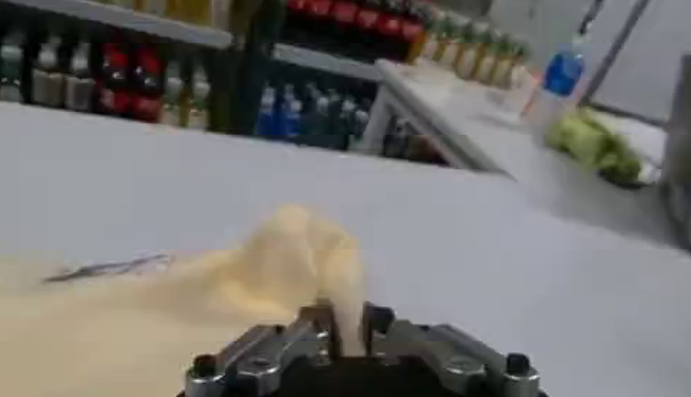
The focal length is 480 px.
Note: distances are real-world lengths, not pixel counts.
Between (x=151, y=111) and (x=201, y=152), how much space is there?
83.3 cm

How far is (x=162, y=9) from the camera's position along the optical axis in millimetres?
1094

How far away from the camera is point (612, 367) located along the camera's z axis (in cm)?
39.0

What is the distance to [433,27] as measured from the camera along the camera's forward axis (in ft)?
4.575

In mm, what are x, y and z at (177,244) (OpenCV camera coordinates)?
(-121, 33, 334)

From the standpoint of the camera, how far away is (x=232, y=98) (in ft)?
3.918

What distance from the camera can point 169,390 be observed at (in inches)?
9.20

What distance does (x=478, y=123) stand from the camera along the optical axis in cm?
95.7

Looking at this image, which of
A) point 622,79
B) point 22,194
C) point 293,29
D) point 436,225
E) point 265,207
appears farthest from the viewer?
point 622,79

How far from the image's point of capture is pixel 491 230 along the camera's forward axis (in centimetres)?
53.6

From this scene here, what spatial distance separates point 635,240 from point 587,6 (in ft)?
3.589

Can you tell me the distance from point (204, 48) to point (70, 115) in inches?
38.83

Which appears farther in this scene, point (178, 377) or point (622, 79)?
point (622, 79)

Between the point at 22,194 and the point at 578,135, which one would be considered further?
the point at 578,135

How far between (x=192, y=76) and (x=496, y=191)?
0.931 metres

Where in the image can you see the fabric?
(310, 251)

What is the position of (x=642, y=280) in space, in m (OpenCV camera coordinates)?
(0.342, 0.094, 0.563)

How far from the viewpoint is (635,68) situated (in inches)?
92.99
